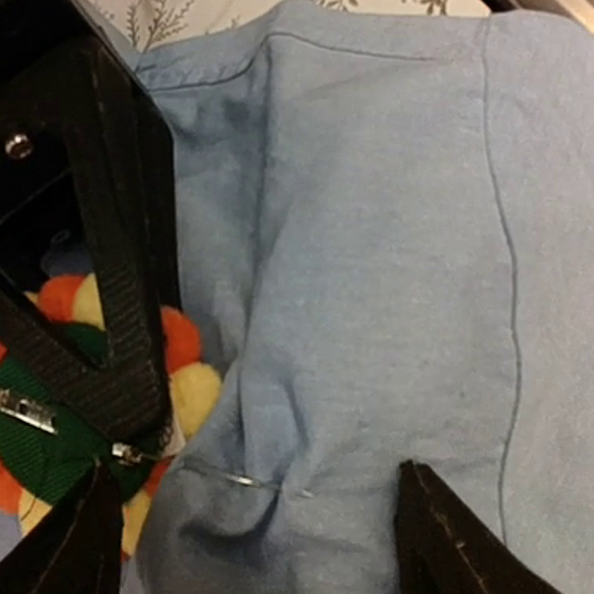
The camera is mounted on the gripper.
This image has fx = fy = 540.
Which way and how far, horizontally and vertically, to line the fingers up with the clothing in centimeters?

Right 2.8 cm / up 1.9 cm.

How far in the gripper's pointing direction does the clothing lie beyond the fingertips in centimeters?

3.5 cm.

